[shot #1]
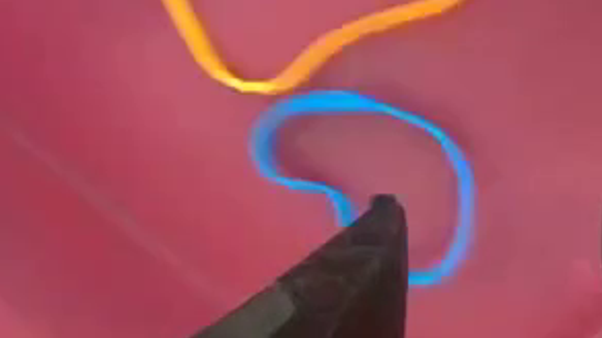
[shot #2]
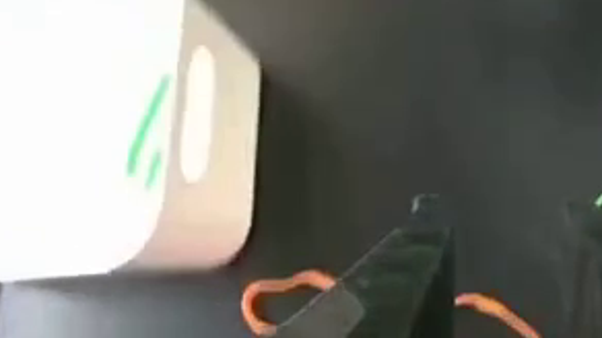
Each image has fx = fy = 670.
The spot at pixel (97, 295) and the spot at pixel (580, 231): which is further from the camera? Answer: spot at pixel (97, 295)
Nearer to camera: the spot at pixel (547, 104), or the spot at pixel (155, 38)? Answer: spot at pixel (547, 104)
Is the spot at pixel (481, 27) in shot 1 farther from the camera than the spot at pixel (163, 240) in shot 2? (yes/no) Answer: No
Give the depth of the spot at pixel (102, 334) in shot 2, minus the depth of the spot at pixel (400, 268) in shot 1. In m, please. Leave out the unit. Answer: 0.303
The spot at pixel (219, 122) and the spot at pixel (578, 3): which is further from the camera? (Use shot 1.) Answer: spot at pixel (219, 122)
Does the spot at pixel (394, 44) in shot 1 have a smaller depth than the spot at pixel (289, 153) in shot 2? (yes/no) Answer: Yes
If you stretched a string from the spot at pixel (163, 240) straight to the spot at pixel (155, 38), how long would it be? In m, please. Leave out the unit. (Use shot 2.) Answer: 0.135
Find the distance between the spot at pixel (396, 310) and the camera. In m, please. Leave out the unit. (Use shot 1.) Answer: 0.093
